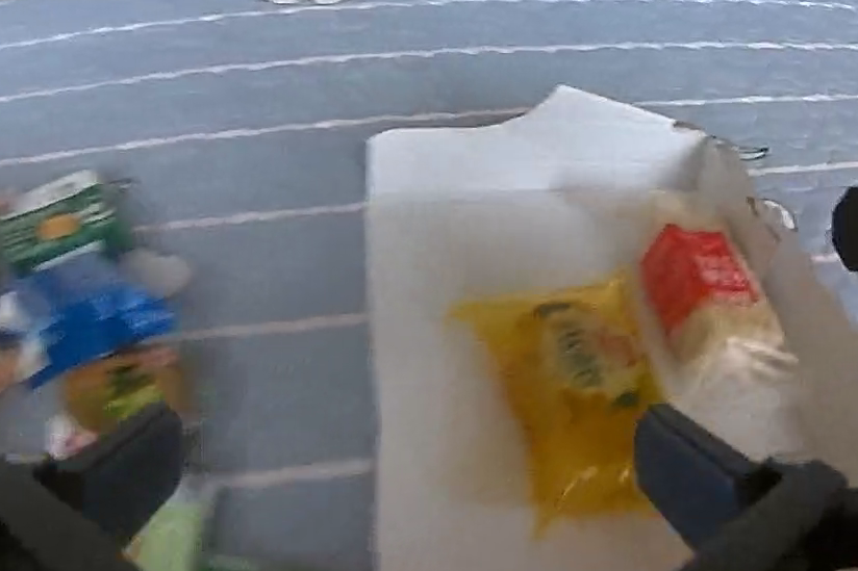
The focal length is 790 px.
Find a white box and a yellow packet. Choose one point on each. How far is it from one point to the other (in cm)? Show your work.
White box: at (415, 336), depth ~ 29.4 cm
Yellow packet: at (568, 367), depth ~ 23.2 cm
Offset in the image plane ~ 4.6 cm
Depth offset = 29.4 - 23.2 = 6.2 cm
Total distance = sqrt(offset in the image plane**2 + depth offset**2) = sqrt(4.6**2 + 6.2**2) = 7.7 cm
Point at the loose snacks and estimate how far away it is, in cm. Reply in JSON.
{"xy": [93, 309], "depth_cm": 25.9}
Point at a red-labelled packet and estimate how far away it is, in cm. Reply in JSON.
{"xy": [711, 316], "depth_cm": 27.6}
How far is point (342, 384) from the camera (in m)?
0.280
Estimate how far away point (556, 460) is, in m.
0.232
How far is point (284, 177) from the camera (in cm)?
36.4
